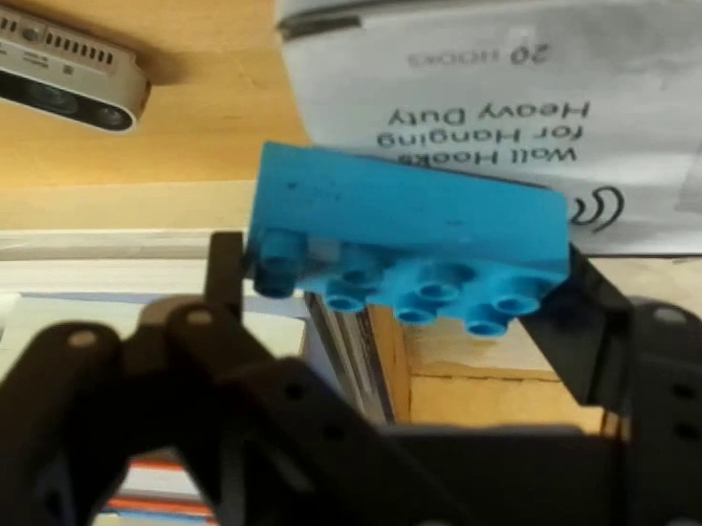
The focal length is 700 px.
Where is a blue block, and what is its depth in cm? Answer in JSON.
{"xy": [435, 243], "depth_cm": 14.2}
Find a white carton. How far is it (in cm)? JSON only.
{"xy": [601, 45], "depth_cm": 11.2}
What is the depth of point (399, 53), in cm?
11.9
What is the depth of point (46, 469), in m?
0.085
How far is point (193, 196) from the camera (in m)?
0.336
